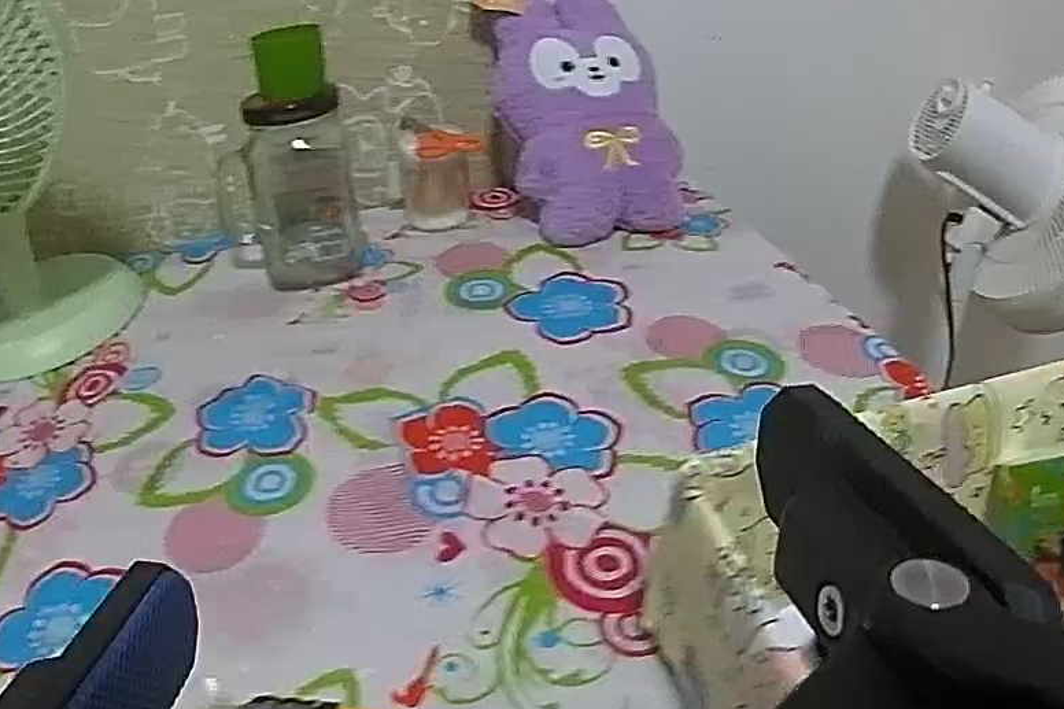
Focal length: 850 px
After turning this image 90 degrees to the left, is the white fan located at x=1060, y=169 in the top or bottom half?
top
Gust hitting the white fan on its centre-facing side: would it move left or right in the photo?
right
